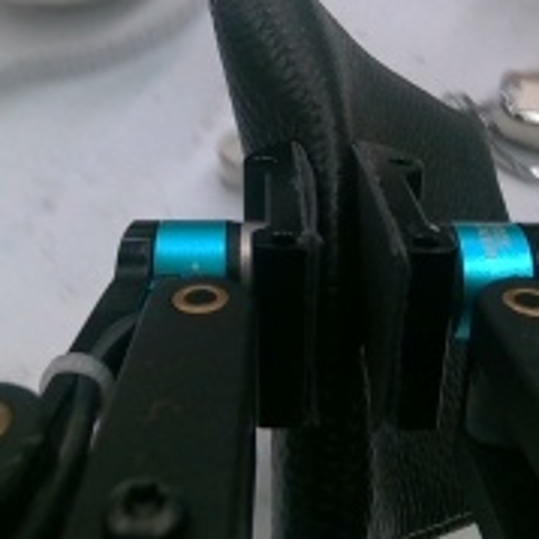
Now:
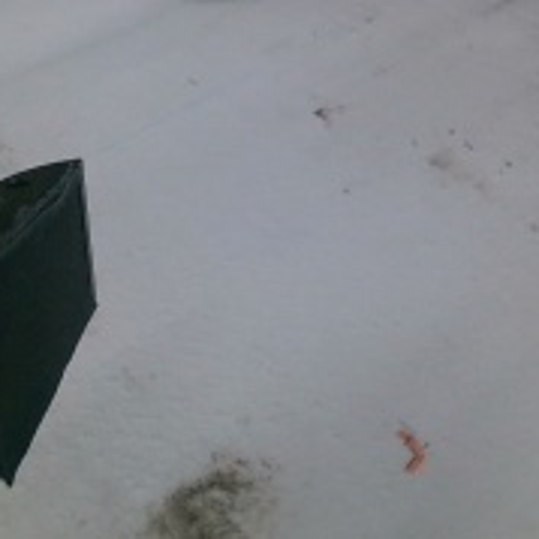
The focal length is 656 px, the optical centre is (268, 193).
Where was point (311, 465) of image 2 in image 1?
out of view
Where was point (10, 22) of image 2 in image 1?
out of view
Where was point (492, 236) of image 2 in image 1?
hidden
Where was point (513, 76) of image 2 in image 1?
hidden
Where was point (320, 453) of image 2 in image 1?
out of view
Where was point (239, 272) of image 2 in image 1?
out of view
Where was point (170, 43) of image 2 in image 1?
out of view
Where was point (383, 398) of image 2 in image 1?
out of view
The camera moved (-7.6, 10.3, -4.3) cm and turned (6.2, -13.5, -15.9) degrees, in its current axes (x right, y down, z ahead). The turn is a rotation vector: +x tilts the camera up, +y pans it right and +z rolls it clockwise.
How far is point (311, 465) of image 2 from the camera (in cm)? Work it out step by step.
Match in image 1: out of view, so can't triangulate
Depth ≈ 16.8 cm
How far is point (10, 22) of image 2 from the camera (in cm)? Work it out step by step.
Match in image 1: out of view, so can't triangulate
Depth ≈ 31.7 cm
